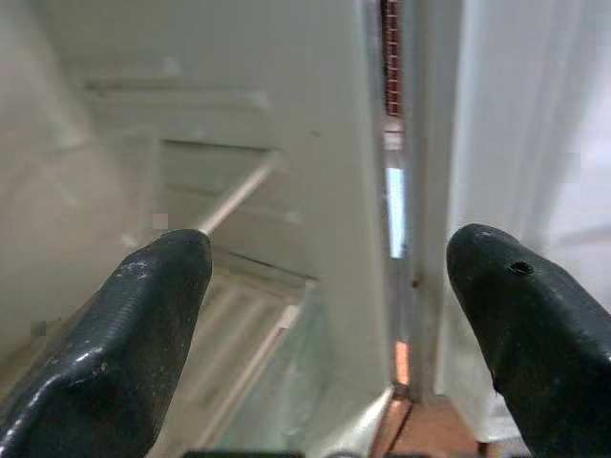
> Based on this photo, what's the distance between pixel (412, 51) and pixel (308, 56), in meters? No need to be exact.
I'd say 0.08m.
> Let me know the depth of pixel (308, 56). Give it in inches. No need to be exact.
Roughly 11in from the viewpoint.
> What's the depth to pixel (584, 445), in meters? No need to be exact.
Roughly 0.06m.
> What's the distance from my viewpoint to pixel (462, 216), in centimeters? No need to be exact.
Its depth is about 32cm.
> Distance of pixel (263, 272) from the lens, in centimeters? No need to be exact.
Looks like 48cm.
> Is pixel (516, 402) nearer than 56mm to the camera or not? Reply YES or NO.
NO
